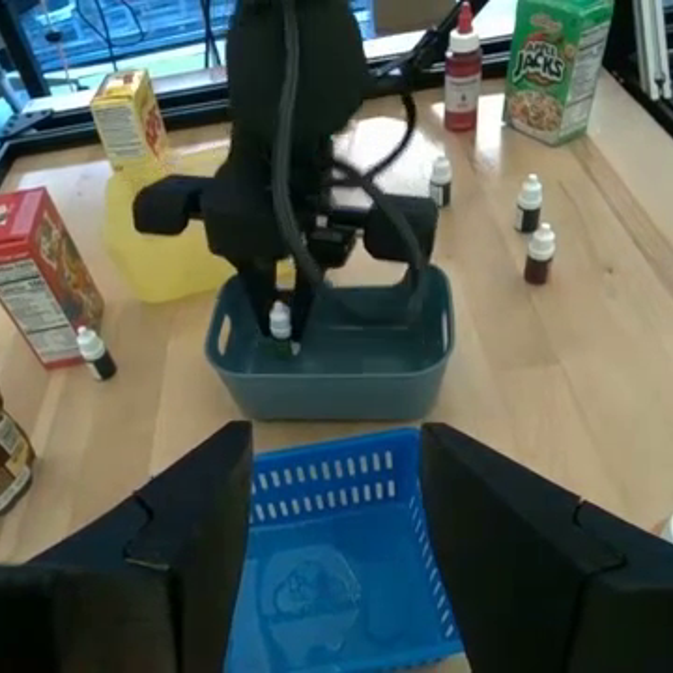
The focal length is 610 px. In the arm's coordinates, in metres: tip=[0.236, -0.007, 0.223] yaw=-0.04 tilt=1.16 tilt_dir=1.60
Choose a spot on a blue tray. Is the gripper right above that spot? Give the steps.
Blue tray: at (341, 601)
Going straight down, the gripper lands: below the image
Gap right in the image ≈ -0.012 m
Gap up in the image ≈ 0.071 m
Image right, in the arm's axes = (cos(yaw), sin(yaw)) = (cos(-0.04), sin(-0.04)) = (0.999, -0.040)
Image up, in the arm's axes = (-sin(yaw), cos(yaw)) = (0.040, 0.999)
Move = gap right × image right + gap up × image up = -0.012 × (0.999, -0.040) + 0.071 × (0.040, 0.999) = (-0.009, 0.071) m
Target = tip + move = (0.236, -0.007) + (-0.009, 0.071) = (0.227, 0.064) m
Length of the move = √((-0.009)² + 0.071²) = 0.072 m
Lined up (within 0.02 m)? 0.072 ≥ 0.02, so no
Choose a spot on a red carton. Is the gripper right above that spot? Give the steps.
Red carton: at (25, 258)
Going straight down, the gripper lands: below the image
Gap right in the image ≈ -0.203 m
Gap up in the image ≈ 0.266 m
Image right, in the arm's axes = (cos(yaw), sin(yaw)) = (cos(-0.04), sin(-0.04)) = (0.999, -0.040)
Image up, in the arm's axes = (-sin(yaw), cos(yaw)) = (0.040, 0.999)
Move = gap right × image right + gap up × image up = -0.203 × (0.999, -0.040) + 0.266 × (0.040, 0.999) = (-0.192, 0.274) m
Target = tip + move = (0.236, -0.007) + (-0.192, 0.274) = (0.044, 0.267) m
Length of the move = √((-0.192)² + 0.274²) = 0.335 m
Lined up (within 0.02 m)? 0.335 ≥ 0.02, so no
